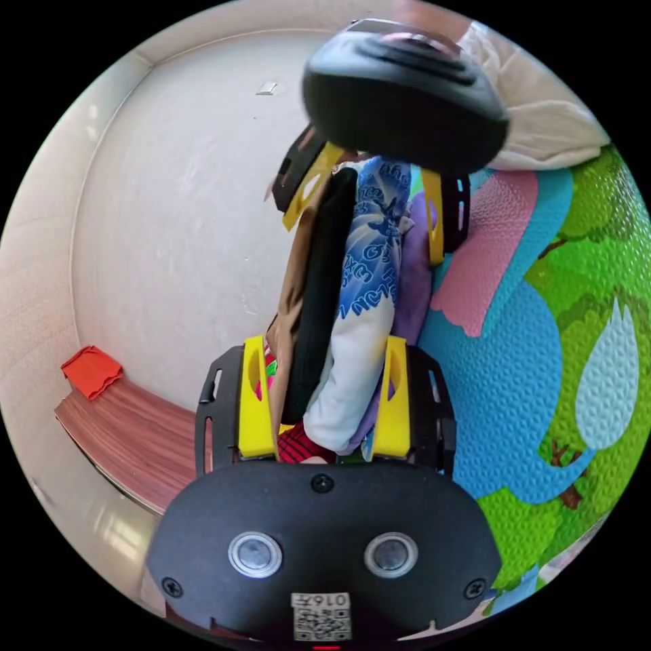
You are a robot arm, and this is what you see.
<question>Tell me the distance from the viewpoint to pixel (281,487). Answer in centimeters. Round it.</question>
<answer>4 cm</answer>
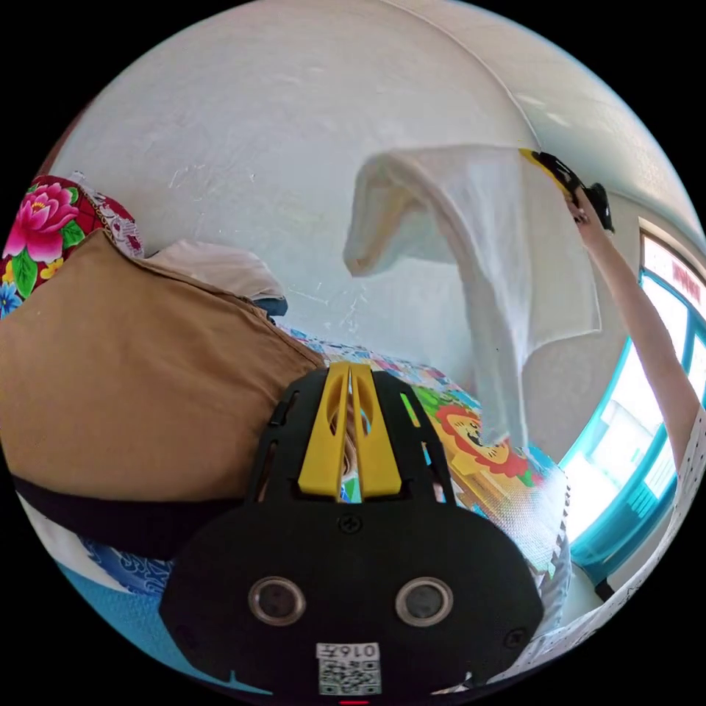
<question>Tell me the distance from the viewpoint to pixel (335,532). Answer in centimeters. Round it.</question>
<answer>4 cm</answer>
